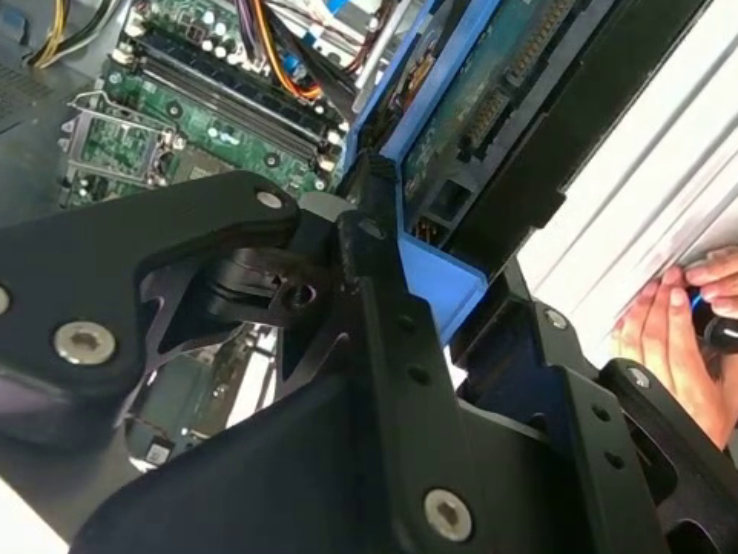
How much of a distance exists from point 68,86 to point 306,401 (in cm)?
40.2

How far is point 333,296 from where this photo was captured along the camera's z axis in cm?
10.9

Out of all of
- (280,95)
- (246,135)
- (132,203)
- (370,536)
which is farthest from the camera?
(246,135)

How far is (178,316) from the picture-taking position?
0.108m

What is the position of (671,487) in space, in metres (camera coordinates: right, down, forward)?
(0.052, 0.036, 0.104)

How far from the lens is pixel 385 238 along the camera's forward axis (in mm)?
118

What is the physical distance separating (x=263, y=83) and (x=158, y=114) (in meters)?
0.082

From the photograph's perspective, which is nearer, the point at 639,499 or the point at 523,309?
the point at 639,499

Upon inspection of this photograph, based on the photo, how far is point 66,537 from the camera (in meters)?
0.063

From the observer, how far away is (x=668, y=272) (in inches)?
18.95

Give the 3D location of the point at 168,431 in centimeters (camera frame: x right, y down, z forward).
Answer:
(-13.6, 10.5, 42.0)

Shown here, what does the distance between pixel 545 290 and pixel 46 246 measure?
46.6cm

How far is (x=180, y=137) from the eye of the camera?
43.5cm

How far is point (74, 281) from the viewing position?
76mm

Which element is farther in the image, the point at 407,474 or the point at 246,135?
the point at 246,135

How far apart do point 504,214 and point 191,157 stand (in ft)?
1.195

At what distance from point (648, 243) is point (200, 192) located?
449 millimetres

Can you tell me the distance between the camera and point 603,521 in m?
0.075

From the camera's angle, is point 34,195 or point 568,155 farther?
point 34,195

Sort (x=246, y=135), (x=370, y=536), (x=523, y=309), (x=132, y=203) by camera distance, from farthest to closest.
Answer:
(x=246, y=135)
(x=523, y=309)
(x=132, y=203)
(x=370, y=536)

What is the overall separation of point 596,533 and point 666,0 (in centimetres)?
8.0

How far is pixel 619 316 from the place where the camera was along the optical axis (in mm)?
515

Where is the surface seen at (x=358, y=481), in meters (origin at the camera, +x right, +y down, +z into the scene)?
(-0.001, 0.024, 0.073)
